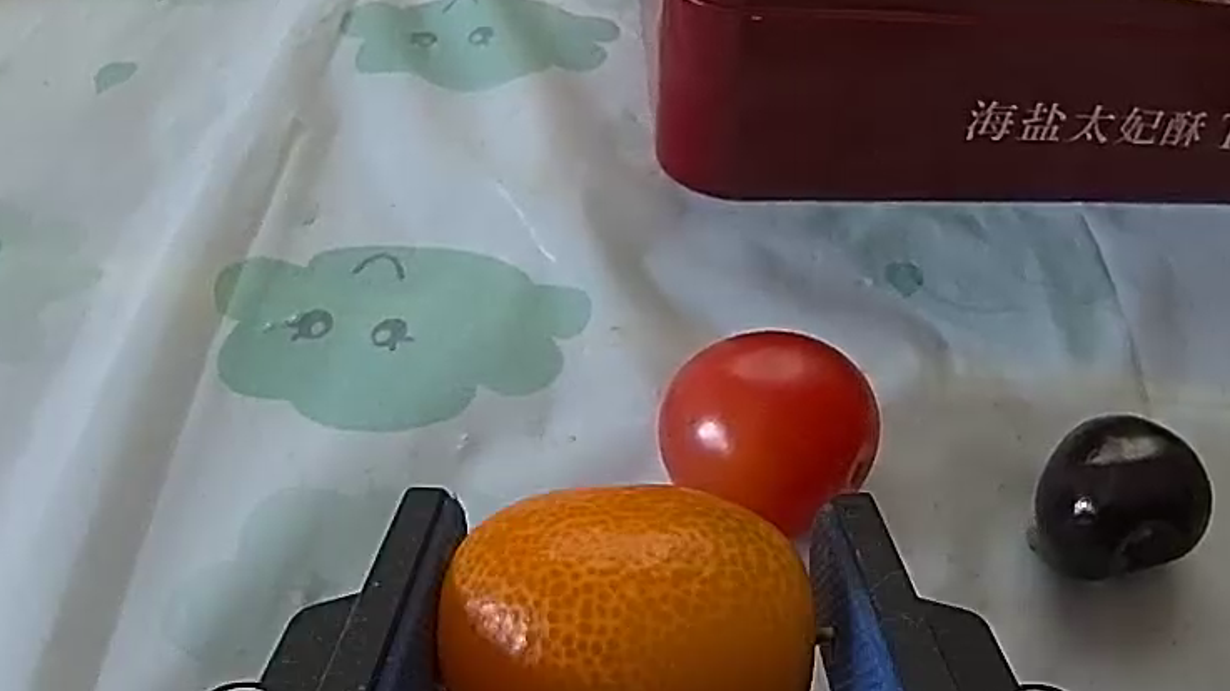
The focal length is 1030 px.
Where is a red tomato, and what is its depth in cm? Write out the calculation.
Position in the image: (768, 431)
Opposite edges: (673, 377), (867, 470)
Size in the image = √((867 - 673)² + (470 - 377)²) = 215 px
Actual size ≈ 3.0 cm
Distance from the camera = focal length · actual size / size in the image = 1030 · 3.0 / 215 = 14.4 cm
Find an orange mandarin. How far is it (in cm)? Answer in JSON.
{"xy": [626, 640], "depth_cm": 9.6}
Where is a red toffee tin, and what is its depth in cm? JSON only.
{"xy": [1082, 122], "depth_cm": 19.3}
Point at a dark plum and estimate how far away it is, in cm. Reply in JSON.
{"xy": [1124, 498], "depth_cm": 13.4}
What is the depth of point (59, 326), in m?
0.173
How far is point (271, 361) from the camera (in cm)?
17.0
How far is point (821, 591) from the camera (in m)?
0.111
